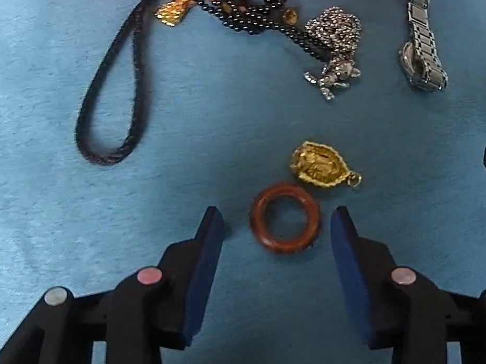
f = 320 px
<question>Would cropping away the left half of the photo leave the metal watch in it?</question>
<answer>Yes</answer>
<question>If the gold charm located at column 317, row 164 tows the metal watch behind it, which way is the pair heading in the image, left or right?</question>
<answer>Left</answer>
